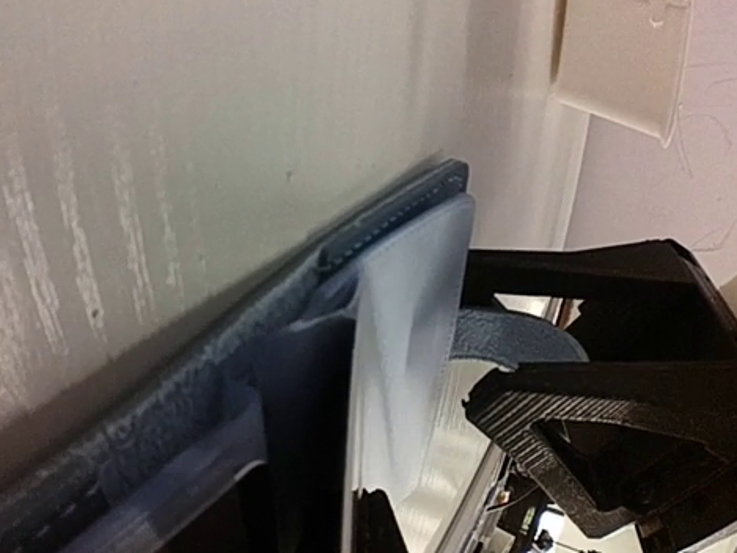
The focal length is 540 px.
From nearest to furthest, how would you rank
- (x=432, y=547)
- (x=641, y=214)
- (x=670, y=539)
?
(x=670, y=539), (x=432, y=547), (x=641, y=214)

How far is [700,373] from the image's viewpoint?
0.114 m

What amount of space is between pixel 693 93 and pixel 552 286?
57.7 centimetres

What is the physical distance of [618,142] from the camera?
617 millimetres

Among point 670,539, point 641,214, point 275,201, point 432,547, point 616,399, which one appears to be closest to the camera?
point 275,201

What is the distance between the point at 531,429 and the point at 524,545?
1.953 meters

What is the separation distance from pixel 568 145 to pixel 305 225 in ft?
1.252

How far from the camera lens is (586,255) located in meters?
0.144

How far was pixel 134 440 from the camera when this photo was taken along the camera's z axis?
49 millimetres

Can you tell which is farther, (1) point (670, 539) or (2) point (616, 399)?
(1) point (670, 539)

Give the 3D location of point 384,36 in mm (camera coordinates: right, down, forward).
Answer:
(3, -37, 77)

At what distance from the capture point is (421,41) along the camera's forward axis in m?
0.090

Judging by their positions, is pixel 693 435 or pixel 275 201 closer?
pixel 275 201

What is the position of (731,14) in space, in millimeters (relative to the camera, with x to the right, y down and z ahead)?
(432, -297, 478)

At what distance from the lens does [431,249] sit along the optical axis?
0.334 ft

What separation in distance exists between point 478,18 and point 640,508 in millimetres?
137

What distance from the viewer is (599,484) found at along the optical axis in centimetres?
13.4

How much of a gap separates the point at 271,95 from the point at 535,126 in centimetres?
19.1

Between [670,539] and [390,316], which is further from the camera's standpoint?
[670,539]

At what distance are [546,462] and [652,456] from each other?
0.106 feet

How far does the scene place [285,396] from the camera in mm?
70

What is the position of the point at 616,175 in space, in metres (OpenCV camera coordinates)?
(0.323, -0.127, 0.637)

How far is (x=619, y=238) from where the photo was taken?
66.9cm
